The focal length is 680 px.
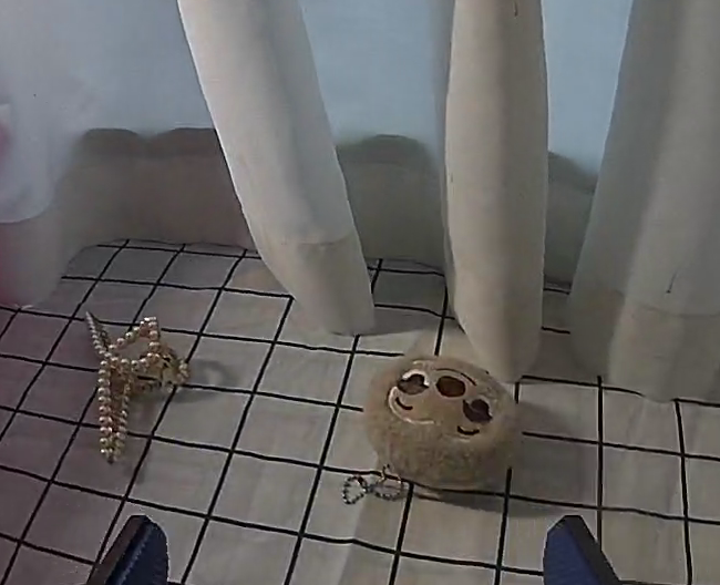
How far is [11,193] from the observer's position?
379mm

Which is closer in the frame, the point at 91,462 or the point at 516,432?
the point at 516,432

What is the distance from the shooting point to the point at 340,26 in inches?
13.81

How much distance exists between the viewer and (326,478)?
1.061 ft

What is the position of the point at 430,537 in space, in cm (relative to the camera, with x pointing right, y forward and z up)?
(3.2, 29.8, -11.2)

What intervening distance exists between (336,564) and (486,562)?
0.224 ft

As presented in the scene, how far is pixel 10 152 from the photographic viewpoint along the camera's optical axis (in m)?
0.362

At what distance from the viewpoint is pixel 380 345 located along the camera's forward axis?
0.387 meters

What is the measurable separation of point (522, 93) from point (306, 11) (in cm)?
14.9

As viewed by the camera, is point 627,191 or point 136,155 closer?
point 627,191

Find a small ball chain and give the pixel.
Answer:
(358, 491)

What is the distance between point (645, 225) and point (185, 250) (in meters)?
0.302

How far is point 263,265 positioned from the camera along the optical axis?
445 millimetres

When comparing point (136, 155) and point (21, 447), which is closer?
point (21, 447)

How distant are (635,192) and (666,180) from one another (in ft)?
0.064

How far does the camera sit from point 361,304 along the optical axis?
0.382 m

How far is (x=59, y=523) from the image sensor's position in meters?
0.306

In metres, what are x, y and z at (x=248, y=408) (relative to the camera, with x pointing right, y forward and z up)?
(-0.059, 0.357, -0.061)
